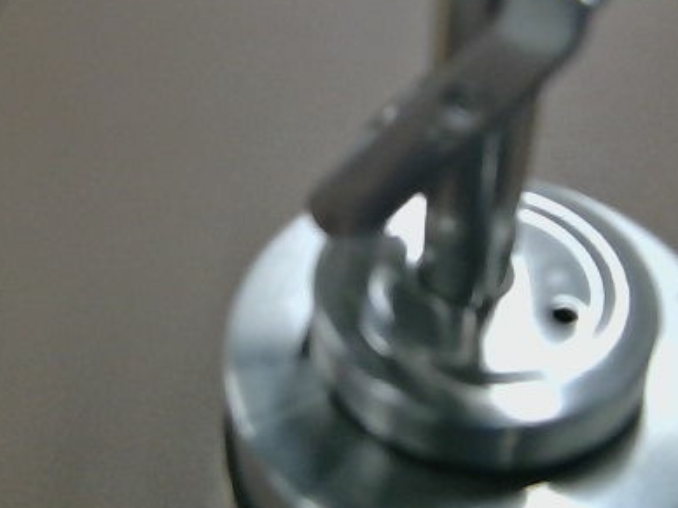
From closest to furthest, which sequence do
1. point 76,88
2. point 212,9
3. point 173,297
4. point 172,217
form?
point 173,297 → point 172,217 → point 76,88 → point 212,9

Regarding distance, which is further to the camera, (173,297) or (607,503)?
(173,297)

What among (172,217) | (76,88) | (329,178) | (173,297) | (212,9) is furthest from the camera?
(212,9)

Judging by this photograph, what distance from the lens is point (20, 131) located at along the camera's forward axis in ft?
1.139

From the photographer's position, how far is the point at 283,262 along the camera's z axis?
16.5cm

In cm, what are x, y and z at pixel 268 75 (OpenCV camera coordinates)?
(-3.4, -8.4, 37.9)

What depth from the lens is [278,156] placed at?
1.129ft

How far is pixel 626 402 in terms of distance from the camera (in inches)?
5.24

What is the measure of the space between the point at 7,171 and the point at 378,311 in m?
0.243

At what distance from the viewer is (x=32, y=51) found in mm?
383

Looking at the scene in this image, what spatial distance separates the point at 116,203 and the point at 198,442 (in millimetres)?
111

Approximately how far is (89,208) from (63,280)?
0.035 metres

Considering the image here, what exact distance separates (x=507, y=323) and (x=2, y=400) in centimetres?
19.2

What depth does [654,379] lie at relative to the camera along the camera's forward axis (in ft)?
0.466

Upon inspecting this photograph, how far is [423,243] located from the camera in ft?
0.452

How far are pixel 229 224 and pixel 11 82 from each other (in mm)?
135

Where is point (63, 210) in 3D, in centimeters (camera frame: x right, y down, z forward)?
(-10.8, -1.7, 32.0)

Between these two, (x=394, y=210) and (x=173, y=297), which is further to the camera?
(x=173, y=297)

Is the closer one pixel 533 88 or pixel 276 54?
pixel 533 88

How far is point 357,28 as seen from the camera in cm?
40.5

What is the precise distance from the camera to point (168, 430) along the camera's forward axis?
0.859ft

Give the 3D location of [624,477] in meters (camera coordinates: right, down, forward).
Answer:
(0.046, 0.036, 0.132)

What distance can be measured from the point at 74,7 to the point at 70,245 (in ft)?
0.529
